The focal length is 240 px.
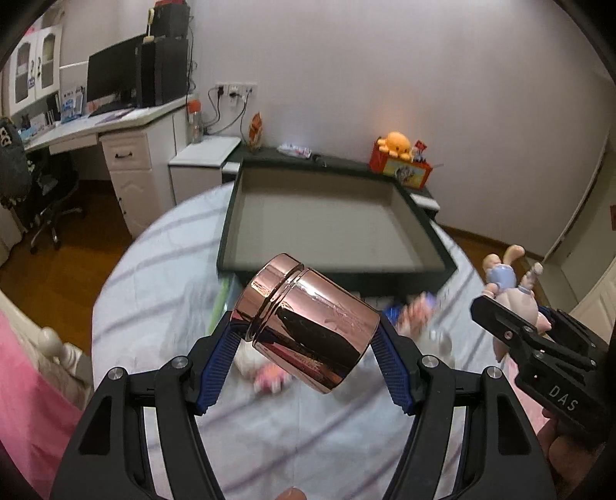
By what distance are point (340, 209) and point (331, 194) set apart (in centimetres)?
4.3

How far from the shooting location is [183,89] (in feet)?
3.14

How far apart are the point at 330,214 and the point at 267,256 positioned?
0.14 m

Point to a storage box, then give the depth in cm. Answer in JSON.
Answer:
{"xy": [231, 227], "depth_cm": 26.2}

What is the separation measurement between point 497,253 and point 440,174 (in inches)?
44.10

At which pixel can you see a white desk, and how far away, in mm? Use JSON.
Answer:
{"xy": [126, 150], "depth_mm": 783}

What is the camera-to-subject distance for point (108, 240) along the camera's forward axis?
112.3 cm

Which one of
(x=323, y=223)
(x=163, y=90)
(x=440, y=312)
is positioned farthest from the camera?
(x=163, y=90)

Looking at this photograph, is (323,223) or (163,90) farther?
(163,90)

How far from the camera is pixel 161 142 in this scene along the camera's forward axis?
89.5cm

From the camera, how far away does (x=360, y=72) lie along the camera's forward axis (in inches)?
39.09

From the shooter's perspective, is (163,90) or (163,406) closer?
(163,406)

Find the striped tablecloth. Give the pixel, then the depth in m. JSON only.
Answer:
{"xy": [268, 430], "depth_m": 0.156}

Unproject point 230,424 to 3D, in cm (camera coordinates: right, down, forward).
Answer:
(-6.0, 14.3, 15.3)

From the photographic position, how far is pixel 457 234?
5.664 feet

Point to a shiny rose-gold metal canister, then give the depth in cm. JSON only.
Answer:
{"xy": [313, 320], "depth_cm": 8.9}

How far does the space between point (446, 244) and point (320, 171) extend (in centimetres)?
26.2

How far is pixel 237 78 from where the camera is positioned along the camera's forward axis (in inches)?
40.50

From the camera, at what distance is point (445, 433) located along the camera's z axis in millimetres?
40

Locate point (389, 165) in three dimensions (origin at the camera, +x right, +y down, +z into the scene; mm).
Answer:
(472, -479, 1166)

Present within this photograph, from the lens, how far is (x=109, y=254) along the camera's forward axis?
1.06 meters
